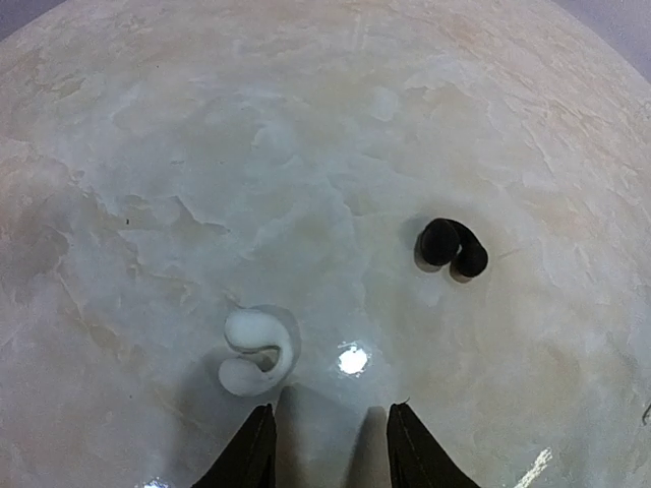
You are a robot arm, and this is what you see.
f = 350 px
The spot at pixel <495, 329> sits 0.120 m from the camera.
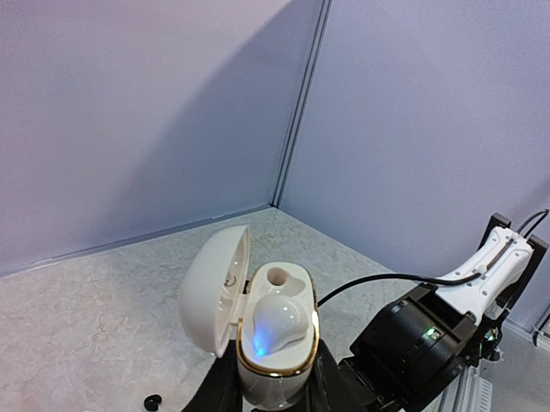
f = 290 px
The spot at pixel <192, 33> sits 0.567 m from the camera.
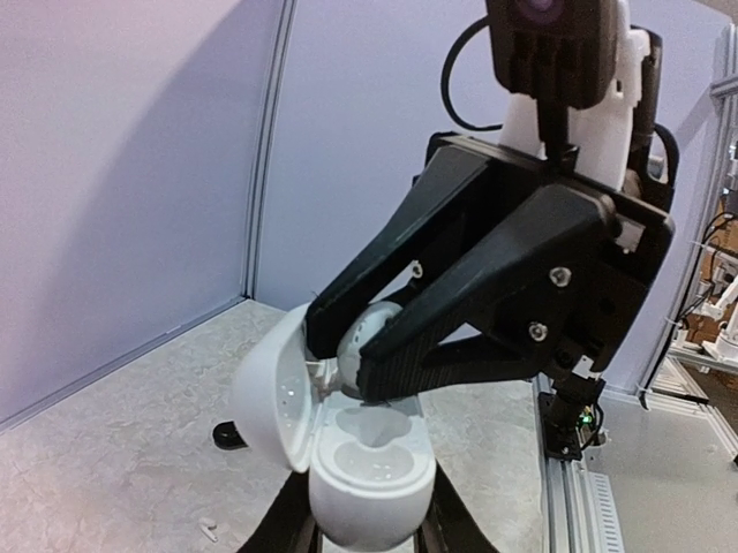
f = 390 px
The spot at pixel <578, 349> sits 0.120 m from the camera.
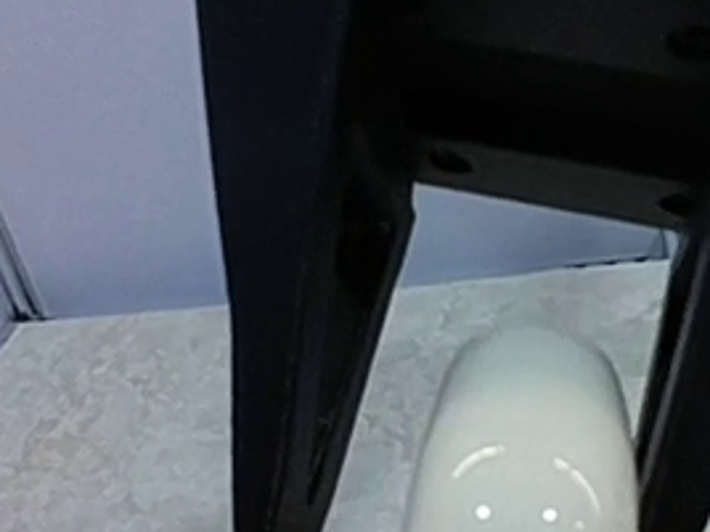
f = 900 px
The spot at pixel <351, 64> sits 0.105 m from the camera.
